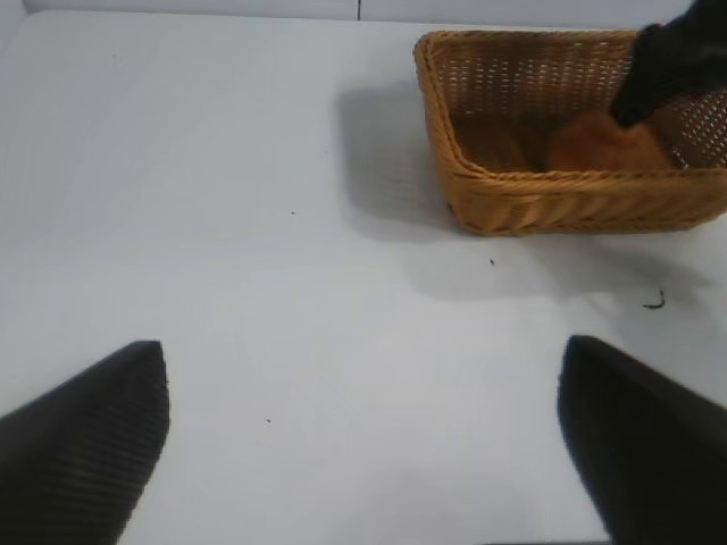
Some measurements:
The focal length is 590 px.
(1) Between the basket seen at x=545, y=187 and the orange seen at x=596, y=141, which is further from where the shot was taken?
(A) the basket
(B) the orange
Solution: B
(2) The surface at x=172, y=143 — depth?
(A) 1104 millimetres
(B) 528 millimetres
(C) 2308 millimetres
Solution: B
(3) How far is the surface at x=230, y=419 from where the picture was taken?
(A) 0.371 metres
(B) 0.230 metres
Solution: A
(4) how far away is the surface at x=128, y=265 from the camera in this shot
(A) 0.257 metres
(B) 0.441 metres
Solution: B
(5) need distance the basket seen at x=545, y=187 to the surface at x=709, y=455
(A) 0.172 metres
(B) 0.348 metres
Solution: B
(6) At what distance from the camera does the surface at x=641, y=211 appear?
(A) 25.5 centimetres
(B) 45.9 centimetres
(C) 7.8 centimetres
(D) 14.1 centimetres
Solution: B
